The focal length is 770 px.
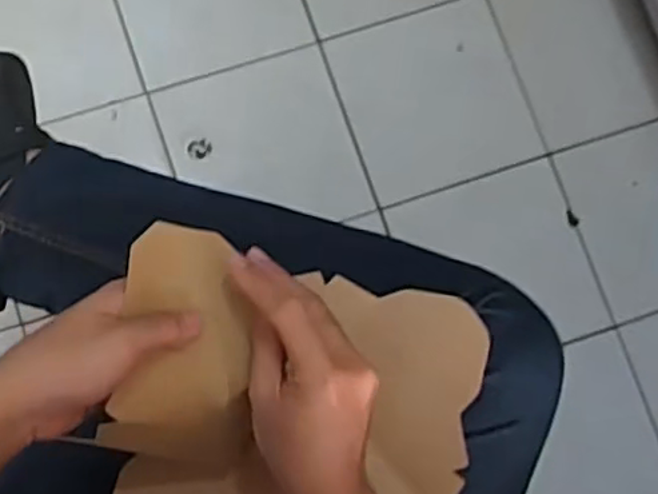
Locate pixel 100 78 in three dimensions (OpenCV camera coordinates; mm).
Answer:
(-359, -265, 1176)

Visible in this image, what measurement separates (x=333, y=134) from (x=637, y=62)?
465 mm

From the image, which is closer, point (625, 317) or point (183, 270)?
point (183, 270)

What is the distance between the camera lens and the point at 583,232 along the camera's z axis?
1.276 meters

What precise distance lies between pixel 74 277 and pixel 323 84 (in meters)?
0.722

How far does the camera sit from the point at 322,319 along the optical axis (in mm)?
464

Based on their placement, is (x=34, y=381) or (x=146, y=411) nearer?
(x=34, y=381)

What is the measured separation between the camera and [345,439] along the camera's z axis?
1.486 feet

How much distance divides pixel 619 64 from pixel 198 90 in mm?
644

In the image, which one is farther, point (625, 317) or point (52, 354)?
point (625, 317)

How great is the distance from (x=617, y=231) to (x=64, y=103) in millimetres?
867

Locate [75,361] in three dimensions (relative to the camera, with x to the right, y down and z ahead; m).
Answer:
(-0.138, 0.062, 0.397)

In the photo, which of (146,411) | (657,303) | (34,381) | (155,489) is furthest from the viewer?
(657,303)

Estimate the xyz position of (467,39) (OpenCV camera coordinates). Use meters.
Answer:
(0.211, -0.329, 1.311)

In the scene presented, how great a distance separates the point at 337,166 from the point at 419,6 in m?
0.319

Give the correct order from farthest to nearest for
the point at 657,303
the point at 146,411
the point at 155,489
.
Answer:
the point at 657,303 → the point at 155,489 → the point at 146,411

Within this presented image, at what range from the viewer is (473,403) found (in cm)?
56.1

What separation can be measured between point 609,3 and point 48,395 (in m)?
1.166

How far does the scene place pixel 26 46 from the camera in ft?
3.772

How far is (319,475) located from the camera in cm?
44.9

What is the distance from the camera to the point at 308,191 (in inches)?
47.51

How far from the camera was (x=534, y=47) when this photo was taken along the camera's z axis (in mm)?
1284

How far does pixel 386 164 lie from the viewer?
4.431 feet
